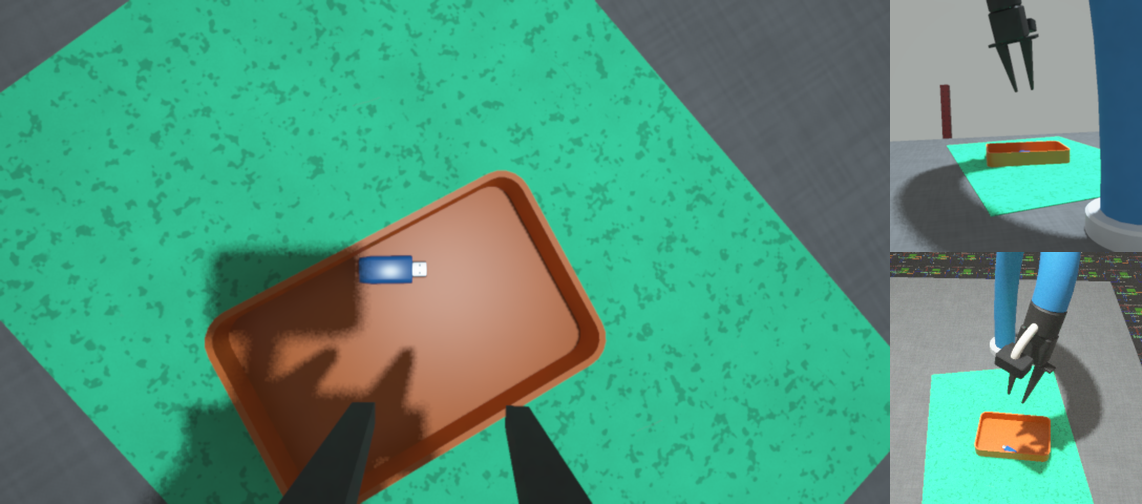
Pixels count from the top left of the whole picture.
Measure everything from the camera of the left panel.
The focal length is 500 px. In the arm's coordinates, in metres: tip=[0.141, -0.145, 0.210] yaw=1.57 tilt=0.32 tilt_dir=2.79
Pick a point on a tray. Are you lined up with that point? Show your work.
Tray: at (411, 337)
Spot straight below the gripper: (411, 343)
Offset right in the picture ≈ -0.001 m
Offset up in the picture ≈ 0.003 m
Picture right, in the arm's axes = (cos(yaw), sin(yaw)) = (cos(1.57), sin(1.57)) = (0.001, 1.000)
Picture up, in the arm's axes = (-sin(yaw), cos(yaw)) = (-1.000, 0.001)
Move = offset right × picture right + offset up × picture up = -0.001 × (0.001, 1.000) + 0.003 × (-1.000, 0.001) = (-0.003, -0.001) m
Goal = tip + move = (0.141, -0.145) + (-0.003, -0.001) = (0.138, -0.146) m
Distance to move = √((-0.003)² + (-0.001)²) = 0.003 m
Lined up (within 0.02 m)? 0.003 < 0.02, so yes
